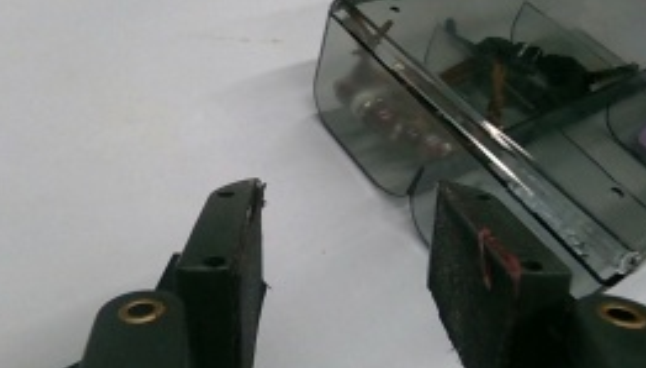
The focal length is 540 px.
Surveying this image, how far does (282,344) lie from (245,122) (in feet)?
0.294

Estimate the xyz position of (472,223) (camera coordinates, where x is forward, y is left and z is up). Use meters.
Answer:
(0.088, -0.024, -0.006)

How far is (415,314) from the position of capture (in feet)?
0.552

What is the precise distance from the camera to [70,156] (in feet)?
0.583

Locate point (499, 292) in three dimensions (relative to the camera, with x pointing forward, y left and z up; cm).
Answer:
(7.8, -2.5, -1.6)

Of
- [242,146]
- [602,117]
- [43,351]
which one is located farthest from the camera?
[602,117]

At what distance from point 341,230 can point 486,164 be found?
5.5cm

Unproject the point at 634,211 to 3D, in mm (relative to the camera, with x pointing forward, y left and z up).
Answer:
(215, -122, -11)

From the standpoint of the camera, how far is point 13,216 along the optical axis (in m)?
0.159

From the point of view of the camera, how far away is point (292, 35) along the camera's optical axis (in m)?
0.247

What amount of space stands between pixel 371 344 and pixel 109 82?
5.41 inches

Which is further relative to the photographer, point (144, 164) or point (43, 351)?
point (144, 164)

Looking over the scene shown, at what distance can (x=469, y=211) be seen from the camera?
91mm

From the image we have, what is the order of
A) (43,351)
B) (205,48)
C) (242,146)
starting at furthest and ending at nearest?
(205,48), (242,146), (43,351)

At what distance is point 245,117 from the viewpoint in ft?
0.679

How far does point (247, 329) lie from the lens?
0.085m

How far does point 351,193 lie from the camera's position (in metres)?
0.194

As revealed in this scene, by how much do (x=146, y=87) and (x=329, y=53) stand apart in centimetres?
7.3

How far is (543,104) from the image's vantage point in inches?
8.60

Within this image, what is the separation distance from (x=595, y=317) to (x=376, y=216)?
122mm

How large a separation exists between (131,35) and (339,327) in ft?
0.492

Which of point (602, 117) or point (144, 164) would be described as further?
point (602, 117)

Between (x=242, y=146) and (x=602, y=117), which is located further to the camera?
(x=602, y=117)
